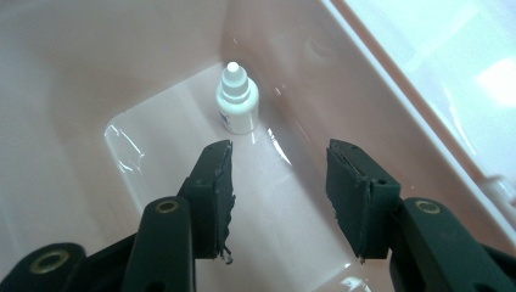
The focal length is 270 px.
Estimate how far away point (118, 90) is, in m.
0.204
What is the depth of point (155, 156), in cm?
22.1
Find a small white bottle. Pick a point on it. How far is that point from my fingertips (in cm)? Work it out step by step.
Where the fingertips would meet: at (278, 161), depth ≈ 11.2 cm
Small white bottle: at (237, 89), depth ≈ 16.2 cm
Ahead = object depth - fingertip depth = 16.2 - 11.2 = 5.0 cm
Right of the fingertips ≈ -2.1 cm
Down from the fingertips ≈ -4.1 cm
Distance = √(ahead² + right² + down²) = √(5.0² + (-2.1)² + (-4.1)²) = 6.8 cm
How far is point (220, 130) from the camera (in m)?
0.227
